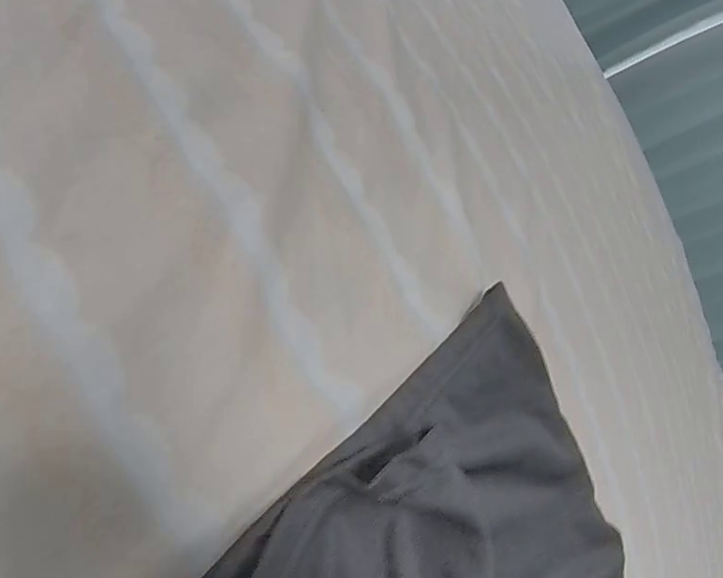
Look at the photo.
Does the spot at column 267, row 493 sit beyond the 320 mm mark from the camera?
No.

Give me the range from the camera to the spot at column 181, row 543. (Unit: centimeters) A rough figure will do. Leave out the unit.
12

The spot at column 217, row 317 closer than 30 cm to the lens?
Yes.

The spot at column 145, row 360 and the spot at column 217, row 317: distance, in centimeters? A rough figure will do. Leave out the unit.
3

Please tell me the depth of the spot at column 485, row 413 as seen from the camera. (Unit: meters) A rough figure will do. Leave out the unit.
0.24

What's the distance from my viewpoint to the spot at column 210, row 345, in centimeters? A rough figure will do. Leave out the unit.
16

